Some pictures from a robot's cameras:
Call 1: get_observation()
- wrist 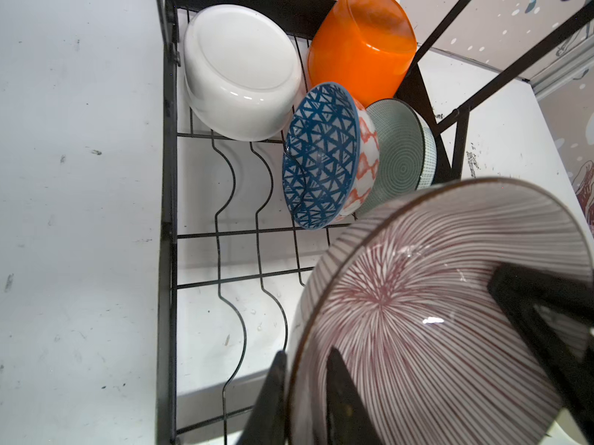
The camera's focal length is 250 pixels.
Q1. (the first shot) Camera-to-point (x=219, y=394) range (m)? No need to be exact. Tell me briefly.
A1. 0.21 m.

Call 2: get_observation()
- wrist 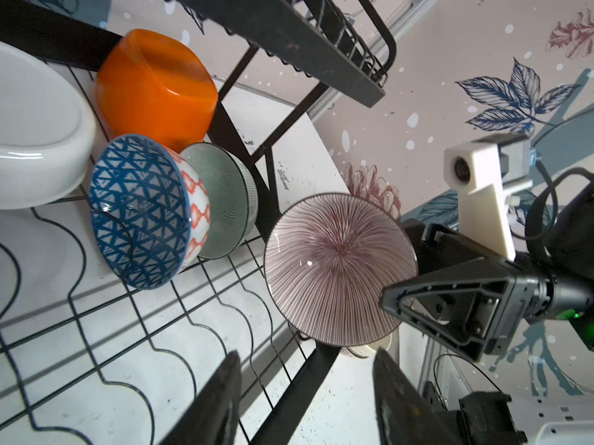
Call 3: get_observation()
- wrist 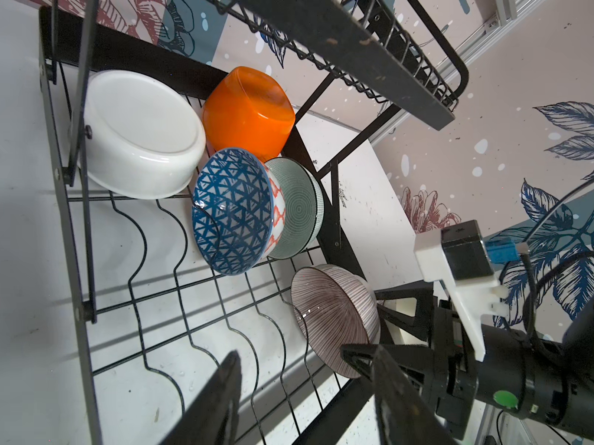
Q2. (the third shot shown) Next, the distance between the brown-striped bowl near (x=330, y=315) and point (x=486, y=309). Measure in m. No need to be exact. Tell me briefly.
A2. It comes to 0.16 m.

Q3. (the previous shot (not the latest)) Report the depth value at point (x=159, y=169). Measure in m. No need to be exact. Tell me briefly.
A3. About 0.24 m.

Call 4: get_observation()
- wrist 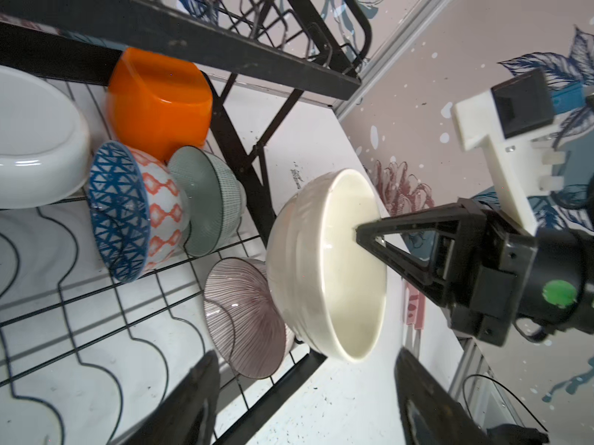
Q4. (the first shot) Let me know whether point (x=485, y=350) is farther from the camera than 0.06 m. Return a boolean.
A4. true

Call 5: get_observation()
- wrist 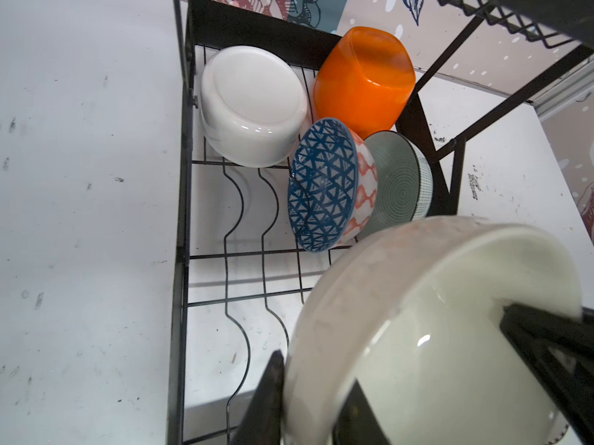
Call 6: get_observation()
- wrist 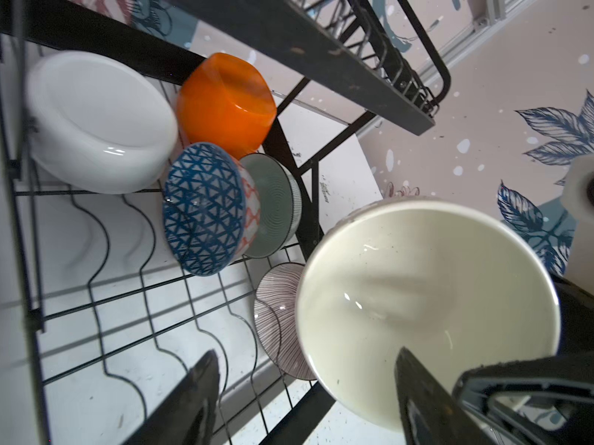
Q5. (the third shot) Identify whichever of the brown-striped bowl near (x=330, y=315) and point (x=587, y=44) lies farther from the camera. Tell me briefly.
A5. Point (x=587, y=44), by depth.

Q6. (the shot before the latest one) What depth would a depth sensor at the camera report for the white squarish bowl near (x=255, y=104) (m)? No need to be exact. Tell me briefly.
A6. Its depth is about 0.23 m.

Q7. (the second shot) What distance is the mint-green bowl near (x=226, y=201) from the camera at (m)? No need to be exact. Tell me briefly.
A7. 0.26 m or so.

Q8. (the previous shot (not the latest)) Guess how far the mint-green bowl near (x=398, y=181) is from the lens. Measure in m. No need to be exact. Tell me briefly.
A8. It's roughly 0.24 m from the lens.

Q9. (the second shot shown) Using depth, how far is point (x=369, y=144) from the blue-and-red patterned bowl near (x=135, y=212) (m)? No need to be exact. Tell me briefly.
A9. Just about 0.66 m.

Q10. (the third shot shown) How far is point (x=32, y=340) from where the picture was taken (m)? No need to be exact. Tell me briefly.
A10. Its depth is about 0.18 m.

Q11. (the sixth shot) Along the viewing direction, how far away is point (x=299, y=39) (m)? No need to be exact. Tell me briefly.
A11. Looks like 0.09 m.

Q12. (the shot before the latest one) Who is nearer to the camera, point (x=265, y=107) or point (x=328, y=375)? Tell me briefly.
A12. The closer one is point (x=328, y=375).

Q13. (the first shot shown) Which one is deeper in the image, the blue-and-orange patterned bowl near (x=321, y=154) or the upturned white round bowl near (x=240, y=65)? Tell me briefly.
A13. The blue-and-orange patterned bowl.

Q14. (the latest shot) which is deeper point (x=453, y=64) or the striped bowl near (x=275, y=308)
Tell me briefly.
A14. Point (x=453, y=64) is the farther one.

